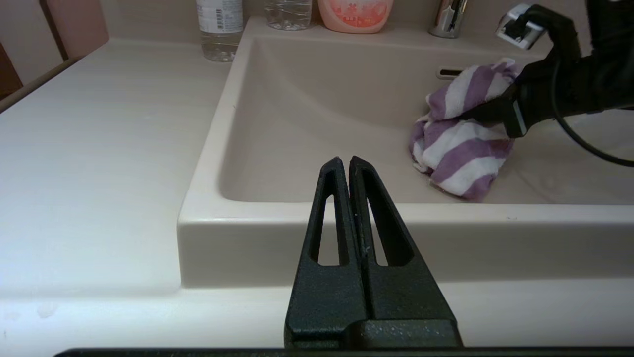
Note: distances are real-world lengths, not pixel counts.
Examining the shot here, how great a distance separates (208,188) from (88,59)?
15.09 inches

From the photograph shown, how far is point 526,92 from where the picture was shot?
316 mm

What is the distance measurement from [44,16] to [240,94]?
1.425ft

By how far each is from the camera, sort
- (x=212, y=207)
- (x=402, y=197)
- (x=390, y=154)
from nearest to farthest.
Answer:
(x=212, y=207), (x=402, y=197), (x=390, y=154)

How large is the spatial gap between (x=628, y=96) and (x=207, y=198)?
336mm

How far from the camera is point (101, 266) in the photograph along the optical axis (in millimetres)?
205

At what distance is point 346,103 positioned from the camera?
0.46 m

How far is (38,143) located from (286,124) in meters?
0.23

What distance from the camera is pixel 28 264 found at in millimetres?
202

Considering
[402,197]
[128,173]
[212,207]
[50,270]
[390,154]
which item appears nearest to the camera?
[212,207]

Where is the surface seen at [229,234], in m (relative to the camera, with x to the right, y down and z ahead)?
(-0.043, 0.026, 0.167)

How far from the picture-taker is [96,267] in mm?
204

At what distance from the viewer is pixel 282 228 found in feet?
0.55

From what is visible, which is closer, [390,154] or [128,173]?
[128,173]

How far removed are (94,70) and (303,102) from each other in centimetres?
26.4

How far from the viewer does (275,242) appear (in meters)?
0.17

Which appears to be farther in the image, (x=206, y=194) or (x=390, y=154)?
(x=390, y=154)

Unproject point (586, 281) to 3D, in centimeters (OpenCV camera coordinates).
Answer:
(18.3, 6.6, 21.5)

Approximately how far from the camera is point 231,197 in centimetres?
19.5

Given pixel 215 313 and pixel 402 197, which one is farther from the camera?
pixel 402 197

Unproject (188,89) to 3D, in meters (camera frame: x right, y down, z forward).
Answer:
(-0.149, -0.113, 0.387)

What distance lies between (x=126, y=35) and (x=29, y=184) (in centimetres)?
33.7

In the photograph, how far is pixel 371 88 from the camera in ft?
1.48
